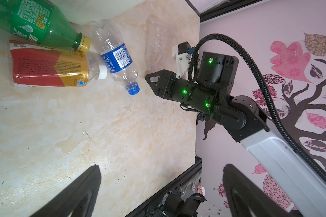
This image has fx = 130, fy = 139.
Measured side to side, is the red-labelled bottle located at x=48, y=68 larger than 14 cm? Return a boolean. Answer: false
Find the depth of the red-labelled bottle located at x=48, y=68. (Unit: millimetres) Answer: 186 mm
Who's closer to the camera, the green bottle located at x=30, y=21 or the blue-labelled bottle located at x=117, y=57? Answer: the green bottle
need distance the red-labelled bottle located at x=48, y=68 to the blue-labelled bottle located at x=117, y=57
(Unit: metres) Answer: 0.116 m
